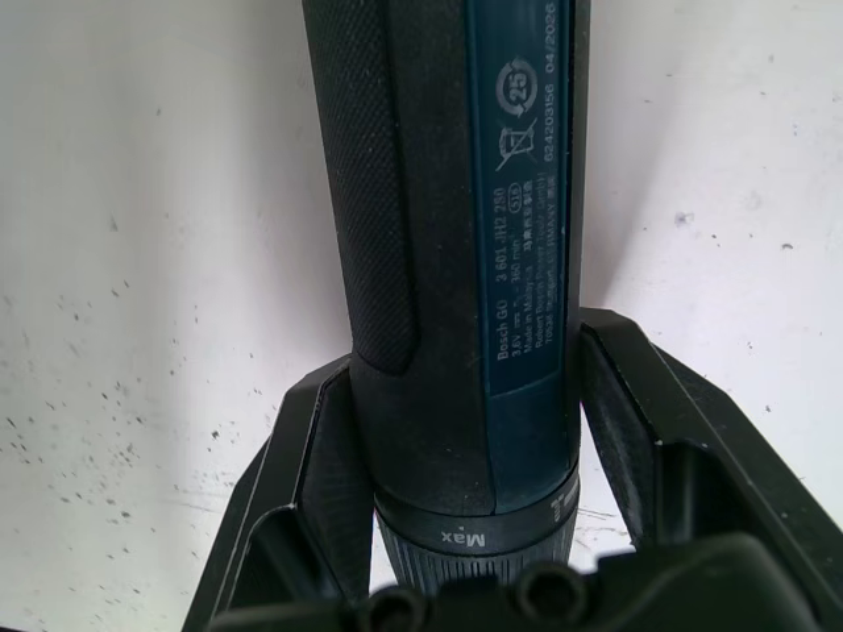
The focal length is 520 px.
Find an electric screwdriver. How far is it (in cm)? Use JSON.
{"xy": [452, 112], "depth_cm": 5.8}
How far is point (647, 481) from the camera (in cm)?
6.5
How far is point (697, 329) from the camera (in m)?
0.105
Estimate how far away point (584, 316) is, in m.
0.087
